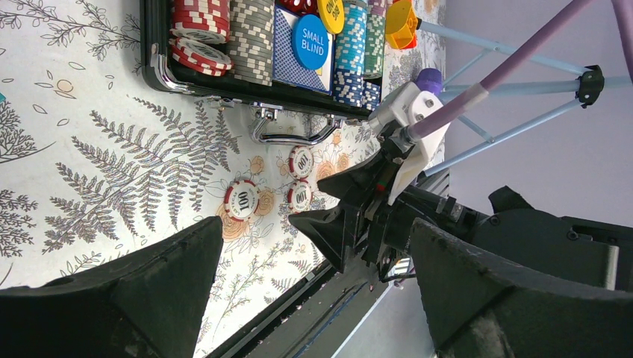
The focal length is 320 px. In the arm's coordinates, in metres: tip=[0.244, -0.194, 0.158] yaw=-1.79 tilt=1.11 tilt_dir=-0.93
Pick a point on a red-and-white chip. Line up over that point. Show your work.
Red-and-white chip: at (240, 198)
Where the gripper would land: (155, 191)
Gap right in the picture ~ 0.077 m
Gap up in the picture ~ -0.016 m
Picture right, in the arm's axes = (cos(yaw), sin(yaw)) = (cos(-1.79), sin(-1.79)) = (-0.217, -0.976)
Picture up, in the arm's axes = (-sin(yaw), cos(yaw)) = (0.976, -0.217)
Move = gap right * picture right + gap up * picture up = 0.077 * (-0.217, -0.976) + (-0.016) * (0.976, -0.217) = (-0.032, -0.072) m
Goal = tip + move = (0.244, -0.194) + (-0.032, -0.072) = (0.212, -0.266) m
Length of the move = sqrt((-0.032)**2 + (-0.072)**2) = 0.079 m
Lined up before moving (within 0.02 m)? 0.079 >= 0.02, so no
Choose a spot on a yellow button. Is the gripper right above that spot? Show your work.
Yellow button: at (333, 19)
Where the gripper would land: (155, 191)
Gap right in the picture ~ 0.170 m
Gap up in the picture ~ 0.162 m
Picture right, in the arm's axes = (cos(yaw), sin(yaw)) = (cos(-1.79), sin(-1.79)) = (-0.217, -0.976)
Picture up, in the arm's axes = (-sin(yaw), cos(yaw)) = (0.976, -0.217)
Move = gap right * picture right + gap up * picture up = 0.170 * (-0.217, -0.976) + 0.162 * (0.976, -0.217) = (0.121, -0.201) m
Goal = tip + move = (0.244, -0.194) + (0.121, -0.201) = (0.365, -0.395) m
Length of the move = sqrt(0.121**2 + (-0.201)**2) = 0.235 m
Lined up (within 0.02 m)? 0.235 >= 0.02, so no
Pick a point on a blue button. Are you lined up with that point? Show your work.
Blue button: at (310, 41)
Where the gripper would land: (155, 191)
Gap right in the picture ~ 0.138 m
Gap up in the picture ~ 0.133 m
Picture right, in the arm's axes = (cos(yaw), sin(yaw)) = (cos(-1.79), sin(-1.79)) = (-0.217, -0.976)
Picture up, in the arm's axes = (-sin(yaw), cos(yaw)) = (0.976, -0.217)
Move = gap right * picture right + gap up * picture up = 0.138 * (-0.217, -0.976) + 0.133 * (0.976, -0.217) = (0.100, -0.164) m
Goal = tip + move = (0.244, -0.194) + (0.100, -0.164) = (0.344, -0.358) m
Length of the move = sqrt(0.100**2 + (-0.164)**2) = 0.192 m
Lined up (within 0.02 m)? 0.192 >= 0.02, so no
